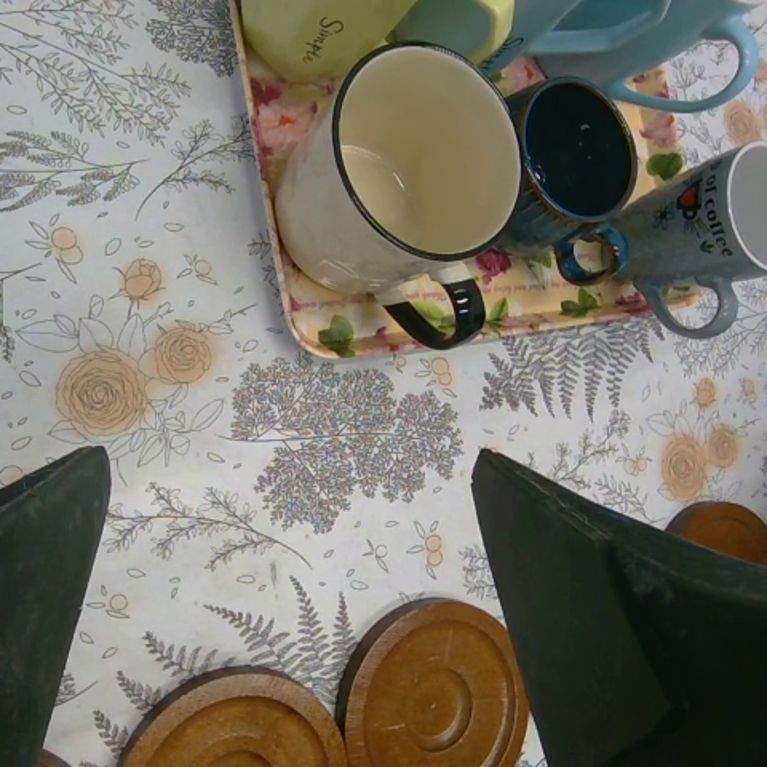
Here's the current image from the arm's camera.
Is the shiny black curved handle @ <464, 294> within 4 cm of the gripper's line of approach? No.
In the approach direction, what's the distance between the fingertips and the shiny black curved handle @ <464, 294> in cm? ~11.5 cm.
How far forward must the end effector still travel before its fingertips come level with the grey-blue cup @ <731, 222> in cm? ~17.8 cm.
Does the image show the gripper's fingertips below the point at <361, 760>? No.
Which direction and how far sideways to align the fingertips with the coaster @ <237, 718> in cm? Left 2.6 cm.
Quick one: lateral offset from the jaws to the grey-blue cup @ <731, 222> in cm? Right 21.4 cm.
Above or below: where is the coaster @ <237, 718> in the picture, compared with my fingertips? Below.
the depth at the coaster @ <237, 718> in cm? ~28.1 cm.
